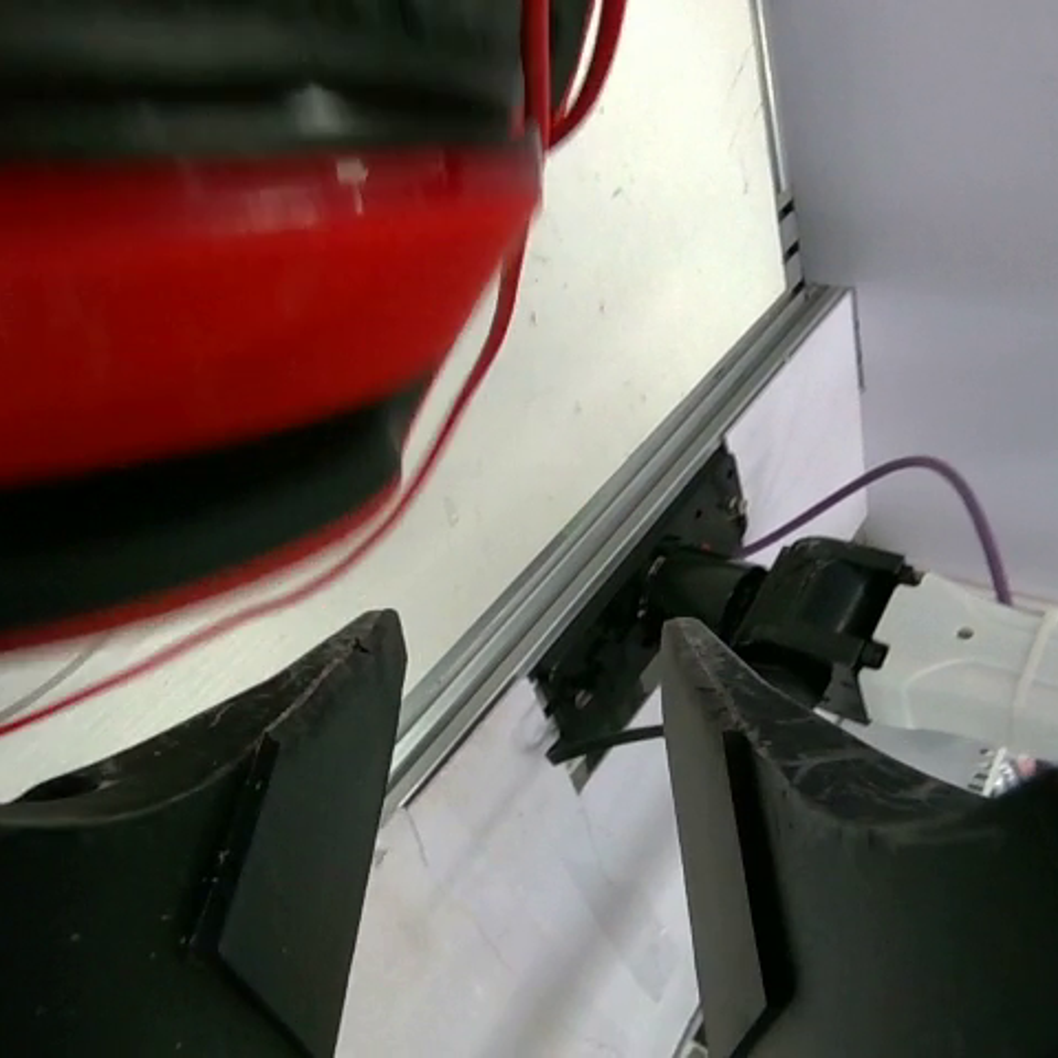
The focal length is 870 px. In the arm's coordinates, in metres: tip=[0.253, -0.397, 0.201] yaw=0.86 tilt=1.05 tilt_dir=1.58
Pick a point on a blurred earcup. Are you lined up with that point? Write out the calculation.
Blurred earcup: at (162, 289)
Spot straight below the gripper: (69, 495)
Offset right in the picture ≈ -0.084 m, after correcting for the viewing angle (in raw pixels, the point is right of the landing spot)
Offset up in the picture ≈ 0.057 m
Picture right, in the arm's axes = (cos(yaw), sin(yaw)) = (cos(0.86), sin(0.86)) = (0.652, 0.758)
Picture up, in the arm's axes = (-sin(yaw), cos(yaw)) = (-0.758, 0.652)
Move = offset right · picture right + offset up · picture up = -0.084 · (0.652, 0.758) + 0.057 · (-0.758, 0.652) = (-0.098, -0.027) m
Goal = tip + move = (0.253, -0.397) + (-0.098, -0.027) = (0.155, -0.424) m
Length of the move = √((-0.098)² + (-0.027)²) = 0.102 m
Lined up (within 0.02 m)? 0.102 ≥ 0.02, so no
